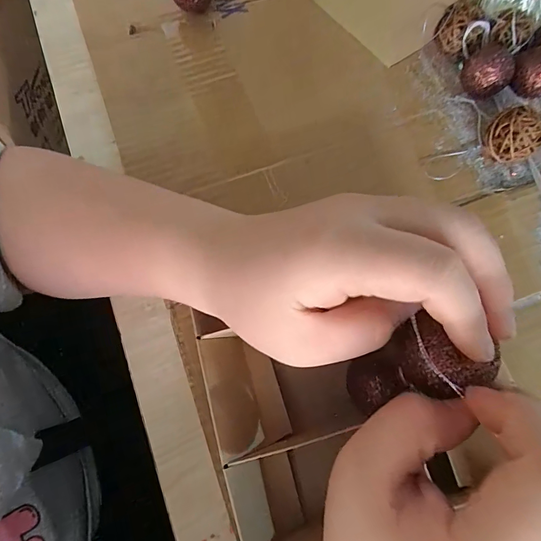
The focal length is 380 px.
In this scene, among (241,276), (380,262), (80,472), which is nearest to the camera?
(380,262)

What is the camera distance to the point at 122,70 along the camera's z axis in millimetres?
329

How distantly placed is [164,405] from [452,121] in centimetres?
31.4

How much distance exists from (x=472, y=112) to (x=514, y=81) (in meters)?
0.036

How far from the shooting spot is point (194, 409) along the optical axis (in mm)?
247

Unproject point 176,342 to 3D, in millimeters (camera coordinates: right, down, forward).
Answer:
(-64, 49, 257)

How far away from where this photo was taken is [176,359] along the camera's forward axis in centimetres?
25.4

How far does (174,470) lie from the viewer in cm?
23.3

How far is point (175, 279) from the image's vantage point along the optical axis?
0.612 ft

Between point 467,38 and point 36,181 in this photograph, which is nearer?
point 36,181

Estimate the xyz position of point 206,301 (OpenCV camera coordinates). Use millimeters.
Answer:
(-31, 15, 181)

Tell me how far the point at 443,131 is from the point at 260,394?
0.839 feet

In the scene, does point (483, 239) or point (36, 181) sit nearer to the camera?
point (483, 239)

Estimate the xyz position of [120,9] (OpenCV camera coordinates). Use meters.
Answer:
(-0.137, -0.239, 0.348)

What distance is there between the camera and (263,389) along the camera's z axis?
229mm

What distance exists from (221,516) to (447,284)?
20.0cm

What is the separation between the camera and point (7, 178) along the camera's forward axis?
0.224 metres

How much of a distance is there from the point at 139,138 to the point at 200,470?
26.8 centimetres

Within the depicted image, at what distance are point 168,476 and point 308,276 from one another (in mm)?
177

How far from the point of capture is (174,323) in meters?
0.259

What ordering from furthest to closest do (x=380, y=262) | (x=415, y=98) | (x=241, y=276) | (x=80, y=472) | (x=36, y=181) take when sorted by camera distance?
1. (x=415, y=98)
2. (x=80, y=472)
3. (x=36, y=181)
4. (x=241, y=276)
5. (x=380, y=262)

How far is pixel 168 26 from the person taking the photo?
344mm

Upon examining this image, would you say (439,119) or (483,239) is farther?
(439,119)
